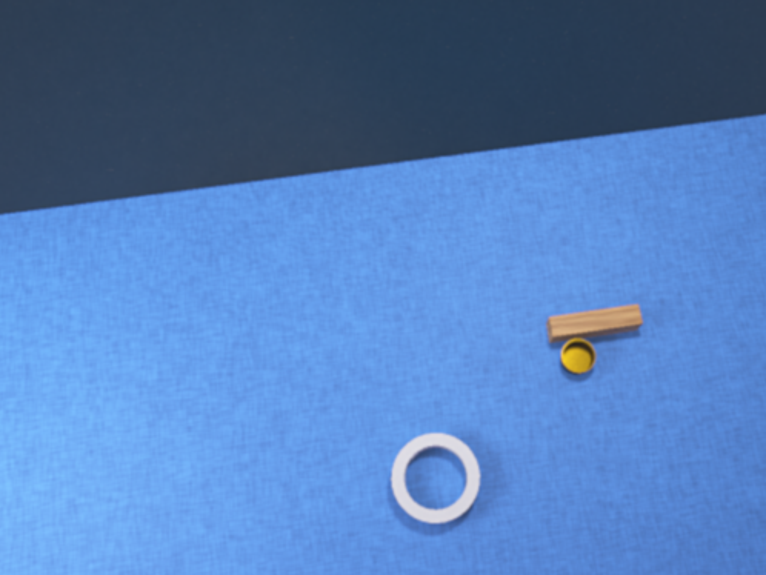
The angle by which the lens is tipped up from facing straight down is 20°.
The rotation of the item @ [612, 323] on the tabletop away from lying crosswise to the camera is 7°.
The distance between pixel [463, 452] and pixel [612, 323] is 24.5 centimetres.
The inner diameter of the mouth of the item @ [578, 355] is 3.9 centimetres.
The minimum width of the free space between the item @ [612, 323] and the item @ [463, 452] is 17.1 centimetres.
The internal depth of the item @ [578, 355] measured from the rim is 2.0 centimetres.
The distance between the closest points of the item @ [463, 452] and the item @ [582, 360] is 15.8 centimetres.
